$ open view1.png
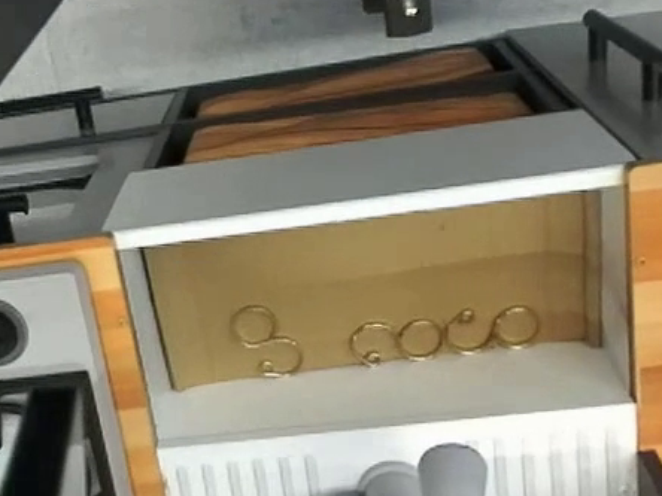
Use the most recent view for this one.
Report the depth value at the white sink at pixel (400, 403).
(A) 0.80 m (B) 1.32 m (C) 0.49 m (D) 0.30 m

(A)

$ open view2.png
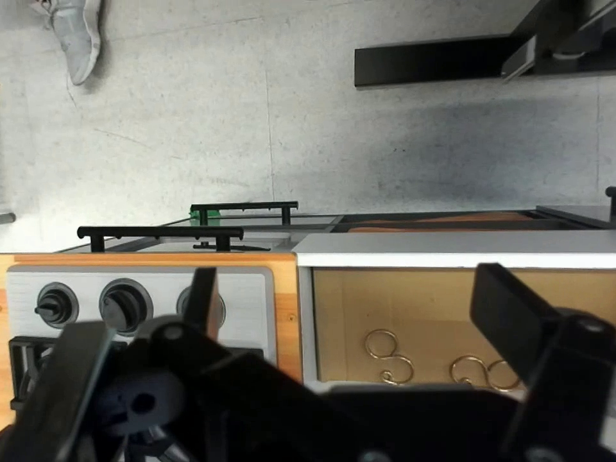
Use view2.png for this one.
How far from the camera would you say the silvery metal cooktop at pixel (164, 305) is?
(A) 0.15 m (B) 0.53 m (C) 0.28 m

(B)

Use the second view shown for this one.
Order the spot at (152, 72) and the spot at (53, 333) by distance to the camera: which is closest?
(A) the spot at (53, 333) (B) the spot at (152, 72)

(A)

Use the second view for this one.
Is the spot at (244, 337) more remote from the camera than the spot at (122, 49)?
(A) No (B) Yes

(A)

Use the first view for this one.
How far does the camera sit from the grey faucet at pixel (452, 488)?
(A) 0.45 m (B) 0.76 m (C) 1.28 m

(B)

